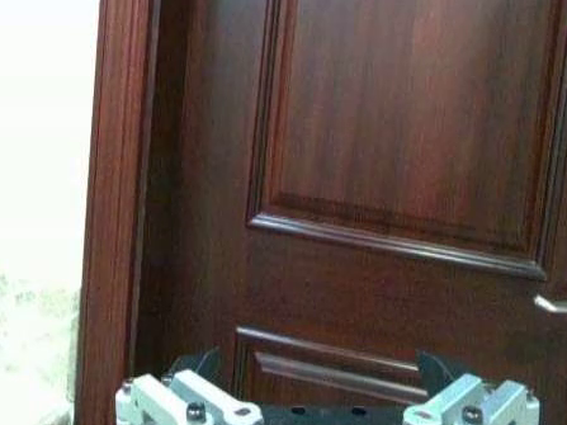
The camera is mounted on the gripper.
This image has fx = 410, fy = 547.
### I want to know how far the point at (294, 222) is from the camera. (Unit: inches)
About 24.2 in

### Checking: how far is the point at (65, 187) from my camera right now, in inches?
About 22.5 in

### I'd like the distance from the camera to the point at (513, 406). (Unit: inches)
About 5.0 in

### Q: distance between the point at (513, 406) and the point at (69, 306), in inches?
About 21.9 in

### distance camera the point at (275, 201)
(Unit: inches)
About 24.4 in

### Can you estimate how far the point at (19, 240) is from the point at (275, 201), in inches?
About 14.1 in

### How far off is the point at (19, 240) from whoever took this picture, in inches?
About 22.9 in

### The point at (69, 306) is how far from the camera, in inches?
About 21.8 in

